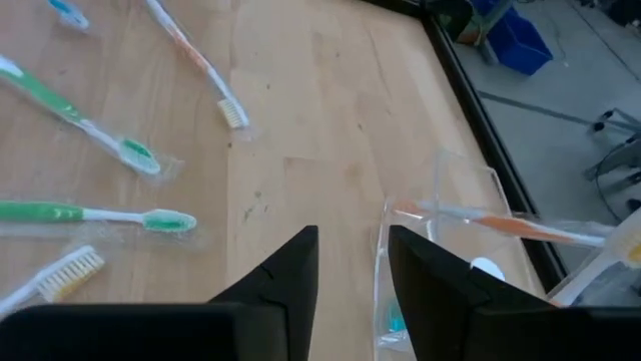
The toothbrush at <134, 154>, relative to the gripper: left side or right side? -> left
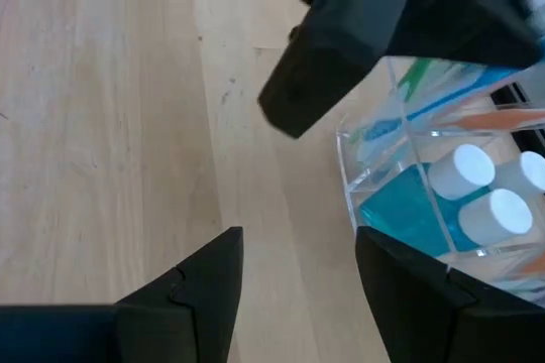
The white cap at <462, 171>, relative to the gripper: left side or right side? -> right
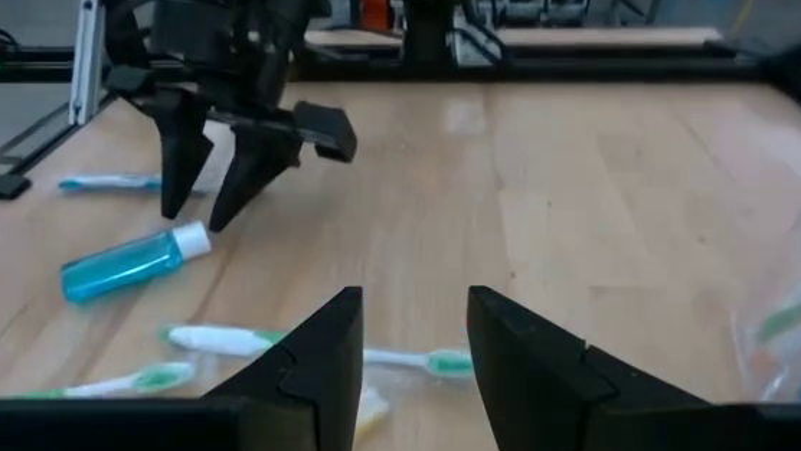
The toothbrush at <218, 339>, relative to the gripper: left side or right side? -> left
